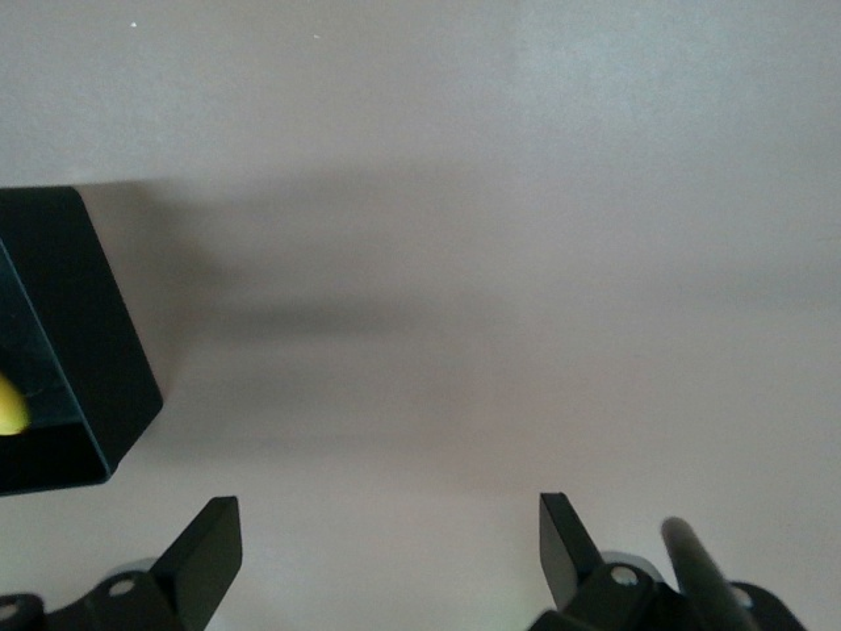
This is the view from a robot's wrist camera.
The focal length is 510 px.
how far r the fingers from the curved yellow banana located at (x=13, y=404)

0.449 m.

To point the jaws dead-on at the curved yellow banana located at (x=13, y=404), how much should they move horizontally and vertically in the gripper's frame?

Left: 0.348 m; down: 0.049 m.

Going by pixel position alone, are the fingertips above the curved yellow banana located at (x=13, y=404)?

No.

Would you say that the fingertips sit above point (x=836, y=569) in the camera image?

Yes.

